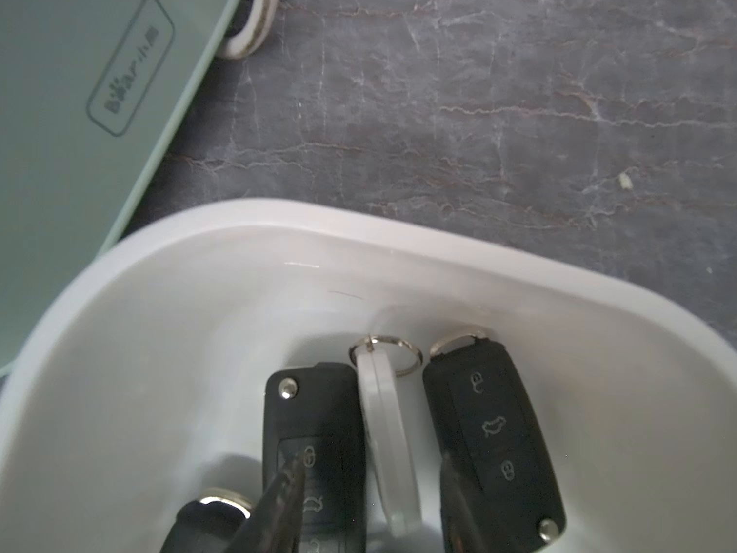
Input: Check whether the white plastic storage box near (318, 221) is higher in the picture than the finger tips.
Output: yes
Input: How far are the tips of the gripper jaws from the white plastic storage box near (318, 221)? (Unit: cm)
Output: 6.8
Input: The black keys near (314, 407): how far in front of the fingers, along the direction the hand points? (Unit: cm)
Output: 1.7
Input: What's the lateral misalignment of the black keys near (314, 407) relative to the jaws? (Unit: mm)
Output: 20 to the left
